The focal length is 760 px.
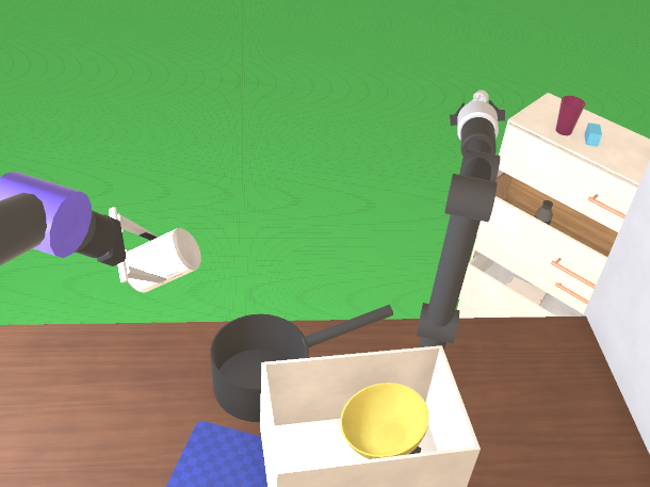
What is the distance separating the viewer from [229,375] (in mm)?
1390

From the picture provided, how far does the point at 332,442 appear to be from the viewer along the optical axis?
4.259ft

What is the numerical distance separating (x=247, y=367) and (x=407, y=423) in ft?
1.081

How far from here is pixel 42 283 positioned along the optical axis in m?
2.685

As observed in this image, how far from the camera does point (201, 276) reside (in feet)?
9.083

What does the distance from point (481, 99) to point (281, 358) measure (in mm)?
682

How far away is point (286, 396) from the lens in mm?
1267

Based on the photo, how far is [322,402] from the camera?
1.295m

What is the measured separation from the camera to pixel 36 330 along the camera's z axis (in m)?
1.443

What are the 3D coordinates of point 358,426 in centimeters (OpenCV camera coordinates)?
(5.5, 30.1, 124.7)

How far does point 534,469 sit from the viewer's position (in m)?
1.290

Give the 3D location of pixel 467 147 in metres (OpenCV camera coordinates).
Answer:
(0.268, -0.180, 1.416)

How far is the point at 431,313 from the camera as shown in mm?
1268

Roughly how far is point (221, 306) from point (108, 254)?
1564 millimetres

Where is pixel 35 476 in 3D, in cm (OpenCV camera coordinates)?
(-45.8, 37.0, 122.0)

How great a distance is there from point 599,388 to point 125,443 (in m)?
0.871
